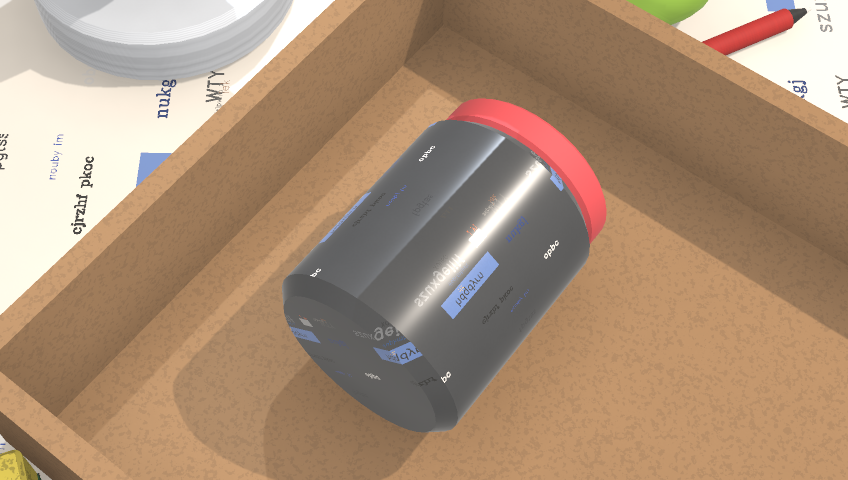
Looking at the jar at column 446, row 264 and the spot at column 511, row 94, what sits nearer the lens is the jar at column 446, row 264.
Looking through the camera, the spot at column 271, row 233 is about 55 cm away.
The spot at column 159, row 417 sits 50 cm from the camera.
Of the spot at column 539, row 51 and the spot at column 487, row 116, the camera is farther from the spot at column 539, row 51.
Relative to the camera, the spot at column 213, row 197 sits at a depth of 51 cm.
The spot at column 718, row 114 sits 53 cm from the camera.
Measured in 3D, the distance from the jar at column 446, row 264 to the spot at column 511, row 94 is 17 cm.
